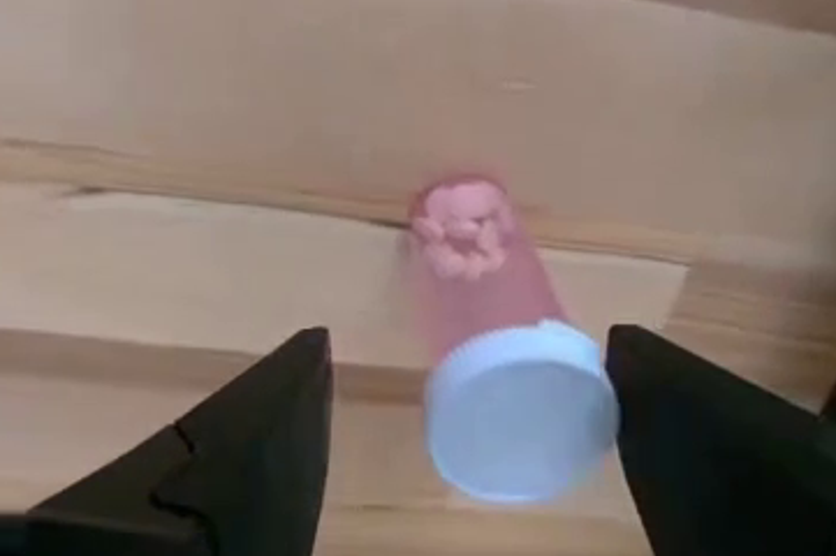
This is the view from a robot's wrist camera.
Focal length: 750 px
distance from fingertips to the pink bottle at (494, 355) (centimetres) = 1.2
